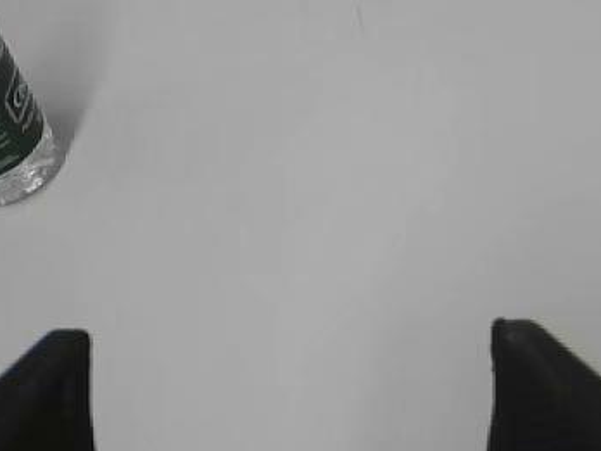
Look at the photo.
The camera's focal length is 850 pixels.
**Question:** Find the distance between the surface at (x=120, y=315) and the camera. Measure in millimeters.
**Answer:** about 389 millimetres

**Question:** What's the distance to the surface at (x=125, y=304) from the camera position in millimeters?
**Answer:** about 391 millimetres

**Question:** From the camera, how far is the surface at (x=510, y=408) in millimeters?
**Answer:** about 108 millimetres

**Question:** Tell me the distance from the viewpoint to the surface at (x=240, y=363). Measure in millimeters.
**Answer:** about 368 millimetres

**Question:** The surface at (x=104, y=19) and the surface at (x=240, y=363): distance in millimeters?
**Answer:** about 248 millimetres

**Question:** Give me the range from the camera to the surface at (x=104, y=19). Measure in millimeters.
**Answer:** about 508 millimetres

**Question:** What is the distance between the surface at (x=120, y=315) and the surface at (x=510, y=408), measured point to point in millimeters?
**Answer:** about 301 millimetres

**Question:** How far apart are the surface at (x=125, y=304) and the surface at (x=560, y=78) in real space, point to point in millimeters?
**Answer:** about 250 millimetres

